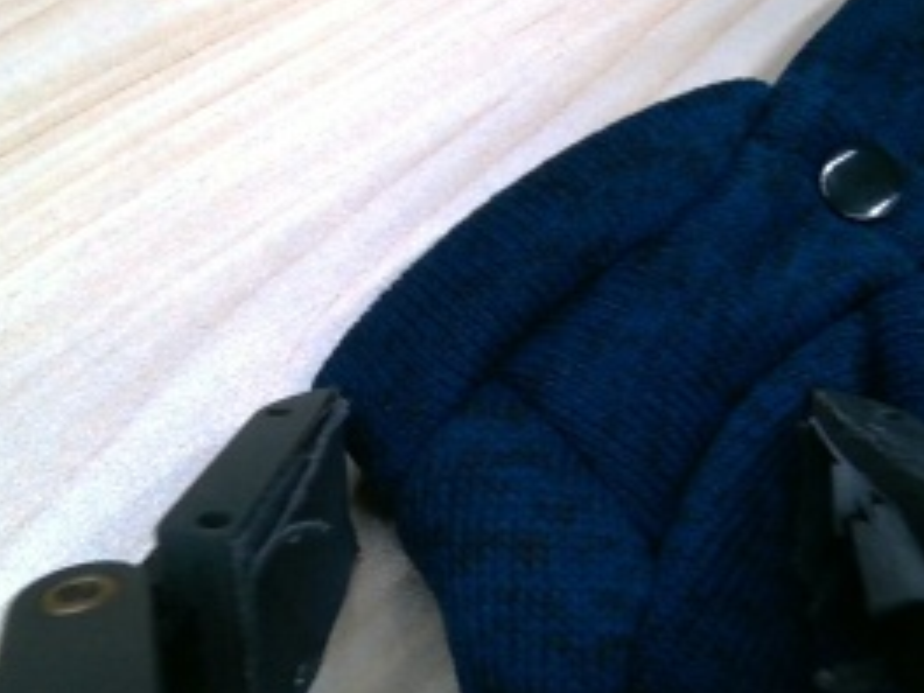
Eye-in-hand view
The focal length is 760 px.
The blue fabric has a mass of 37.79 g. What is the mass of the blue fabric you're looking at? The blue fabric has a mass of 37.79 g.
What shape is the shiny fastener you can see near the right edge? Round, like a disc
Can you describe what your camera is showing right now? A folded navy blue knit fabric with a shiny dark snap lies on a pale wood-grain surface, with black gripper fingers at the lower left and right.
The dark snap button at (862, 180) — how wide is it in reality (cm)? Approx. 1.1 cm
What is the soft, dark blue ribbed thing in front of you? It is a piece of knitted fabric that looks like part of a garment.
